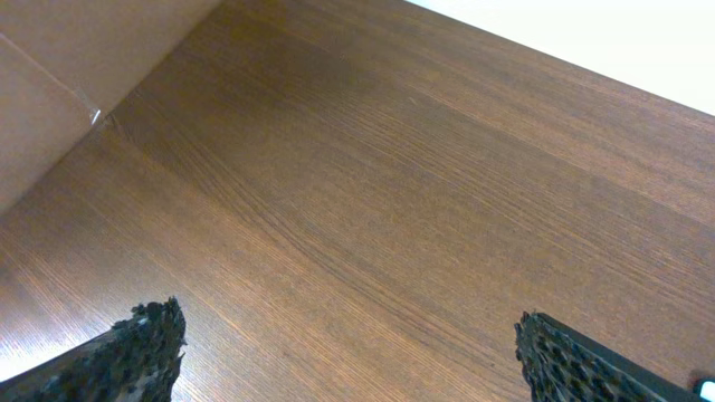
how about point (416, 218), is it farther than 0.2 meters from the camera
Yes

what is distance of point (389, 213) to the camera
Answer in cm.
43.6 centimeters

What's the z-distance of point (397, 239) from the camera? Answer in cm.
42.2 centimeters

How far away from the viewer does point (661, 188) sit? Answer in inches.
16.3 inches

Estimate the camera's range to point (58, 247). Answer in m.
0.463 meters

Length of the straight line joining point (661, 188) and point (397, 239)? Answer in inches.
12.3 inches

